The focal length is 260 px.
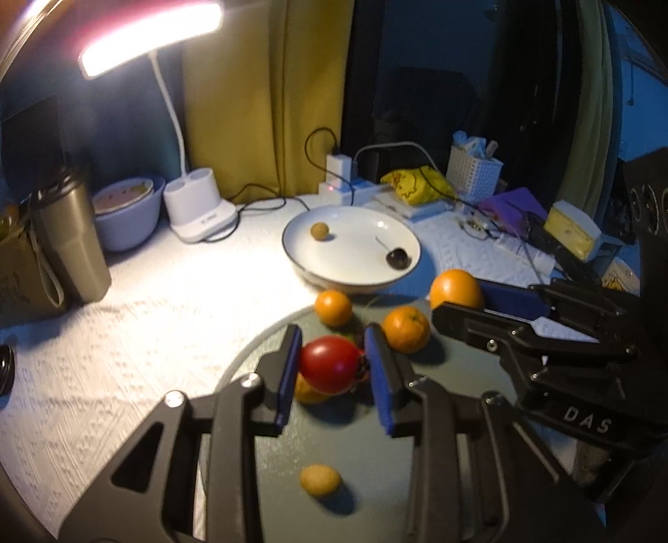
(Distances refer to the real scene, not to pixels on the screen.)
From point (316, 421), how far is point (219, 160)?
398mm

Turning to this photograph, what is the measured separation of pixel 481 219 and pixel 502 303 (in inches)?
14.18

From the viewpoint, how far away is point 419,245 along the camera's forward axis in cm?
31.5

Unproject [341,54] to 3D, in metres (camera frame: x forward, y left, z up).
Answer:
(0.286, -0.014, 0.326)

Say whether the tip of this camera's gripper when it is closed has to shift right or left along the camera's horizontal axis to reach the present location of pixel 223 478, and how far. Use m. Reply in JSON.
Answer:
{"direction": "left", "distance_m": 0.024}

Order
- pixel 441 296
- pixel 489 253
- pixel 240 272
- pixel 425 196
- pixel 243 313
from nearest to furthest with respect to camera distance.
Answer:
pixel 441 296 → pixel 243 313 → pixel 240 272 → pixel 489 253 → pixel 425 196

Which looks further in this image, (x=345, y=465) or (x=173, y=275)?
(x=173, y=275)

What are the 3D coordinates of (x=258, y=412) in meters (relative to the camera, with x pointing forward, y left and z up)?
(0.068, 0.023, -0.044)

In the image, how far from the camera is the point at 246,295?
27.1cm

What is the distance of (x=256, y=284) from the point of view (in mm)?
285

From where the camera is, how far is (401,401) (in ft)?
0.242

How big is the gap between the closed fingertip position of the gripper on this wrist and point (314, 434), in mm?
95

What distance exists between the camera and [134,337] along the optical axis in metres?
0.202

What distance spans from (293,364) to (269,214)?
0.359m

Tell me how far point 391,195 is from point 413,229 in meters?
0.088

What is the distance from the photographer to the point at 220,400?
6.7cm

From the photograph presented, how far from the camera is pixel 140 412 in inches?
5.80

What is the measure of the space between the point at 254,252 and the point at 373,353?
0.264 m

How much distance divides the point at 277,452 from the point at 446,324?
14.7cm

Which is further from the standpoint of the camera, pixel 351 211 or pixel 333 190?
pixel 333 190

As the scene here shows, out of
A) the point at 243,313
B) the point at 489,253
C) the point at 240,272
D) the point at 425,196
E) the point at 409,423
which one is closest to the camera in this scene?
the point at 409,423

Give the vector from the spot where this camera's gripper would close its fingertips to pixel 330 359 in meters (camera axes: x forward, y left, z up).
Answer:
(-0.030, 0.001, -0.001)

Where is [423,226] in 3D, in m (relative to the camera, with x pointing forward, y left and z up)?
(0.416, -0.156, 0.075)

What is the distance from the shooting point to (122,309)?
0.223 metres

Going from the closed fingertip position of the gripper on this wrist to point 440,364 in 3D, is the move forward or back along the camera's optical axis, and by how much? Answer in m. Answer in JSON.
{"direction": "forward", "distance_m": 0.085}

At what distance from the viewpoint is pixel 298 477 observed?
0.136m

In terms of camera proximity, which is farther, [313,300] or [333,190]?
[333,190]
